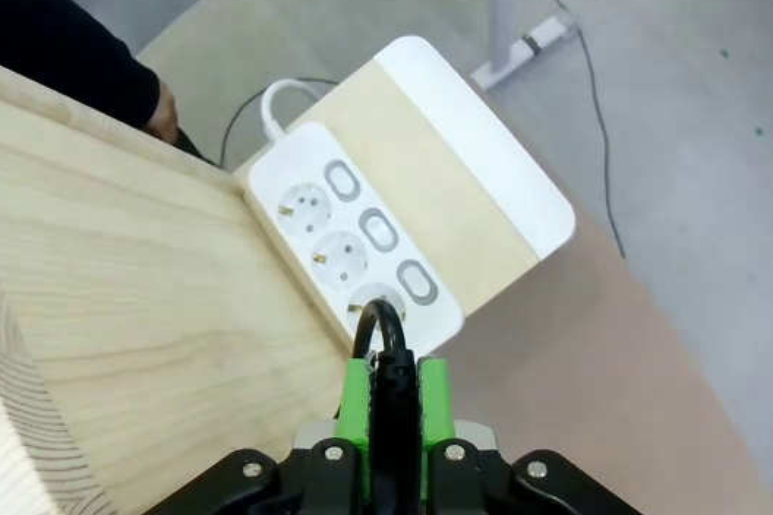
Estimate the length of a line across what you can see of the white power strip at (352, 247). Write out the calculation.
Physical span ≈ 6.8 cm
Opposite edges: (312, 278), (393, 217)
Span in pixels = √((393 - 312)² + (278 - 217)²) = 101 px
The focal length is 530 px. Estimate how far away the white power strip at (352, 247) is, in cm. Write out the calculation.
Depth = focal length × physical span / span in pixels = 530 × 6.8 / 101 = 35.7 cm
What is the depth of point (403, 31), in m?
1.407
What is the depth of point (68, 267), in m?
0.158
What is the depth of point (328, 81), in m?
1.441
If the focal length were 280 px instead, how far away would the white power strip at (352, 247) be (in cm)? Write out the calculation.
Depth = focal length × physical span / span in pixels = 280 × 6.8 / 101 = 18.9 cm
